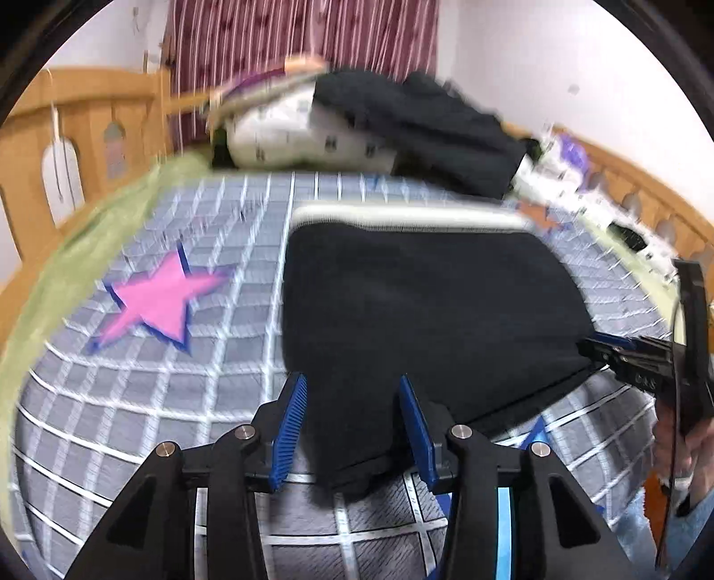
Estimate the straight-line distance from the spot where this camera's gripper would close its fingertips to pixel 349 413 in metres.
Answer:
0.024

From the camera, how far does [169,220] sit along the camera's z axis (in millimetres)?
361

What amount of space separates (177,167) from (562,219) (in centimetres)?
112.6

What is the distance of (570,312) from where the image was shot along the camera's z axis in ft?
0.739

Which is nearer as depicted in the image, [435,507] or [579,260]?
[435,507]

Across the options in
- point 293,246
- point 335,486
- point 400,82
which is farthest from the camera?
point 400,82

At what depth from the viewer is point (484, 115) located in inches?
19.03

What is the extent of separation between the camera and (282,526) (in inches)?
4.24

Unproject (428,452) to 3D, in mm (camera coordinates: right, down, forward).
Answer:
(22, 41, 70)

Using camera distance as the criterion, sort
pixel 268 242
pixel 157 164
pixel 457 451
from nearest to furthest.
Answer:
pixel 457 451
pixel 268 242
pixel 157 164

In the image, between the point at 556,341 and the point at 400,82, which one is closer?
the point at 556,341

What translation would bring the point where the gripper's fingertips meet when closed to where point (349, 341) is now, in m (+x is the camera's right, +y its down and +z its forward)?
(-0.002, -0.014, 0.049)

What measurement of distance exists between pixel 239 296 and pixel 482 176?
521mm

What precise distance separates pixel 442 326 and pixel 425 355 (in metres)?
0.034

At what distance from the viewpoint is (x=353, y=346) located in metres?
0.177

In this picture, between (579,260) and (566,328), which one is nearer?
(566,328)

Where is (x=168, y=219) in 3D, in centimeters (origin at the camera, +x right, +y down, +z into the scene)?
(-30.6, -15.1, 36.4)

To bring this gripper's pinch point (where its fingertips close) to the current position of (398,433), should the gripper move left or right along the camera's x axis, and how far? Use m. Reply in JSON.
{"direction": "right", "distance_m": 0.025}

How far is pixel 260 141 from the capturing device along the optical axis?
50.2cm

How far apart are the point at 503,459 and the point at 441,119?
624 mm

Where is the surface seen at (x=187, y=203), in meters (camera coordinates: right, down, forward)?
(-0.286, -0.186, 0.389)

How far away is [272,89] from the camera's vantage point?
48.2 centimetres

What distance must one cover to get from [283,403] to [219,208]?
0.413m

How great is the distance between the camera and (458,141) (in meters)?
0.476

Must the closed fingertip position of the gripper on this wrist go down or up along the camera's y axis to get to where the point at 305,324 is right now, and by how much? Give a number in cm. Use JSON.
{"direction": "up", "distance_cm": 2.5}

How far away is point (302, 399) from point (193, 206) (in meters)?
0.429

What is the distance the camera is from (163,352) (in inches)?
7.40
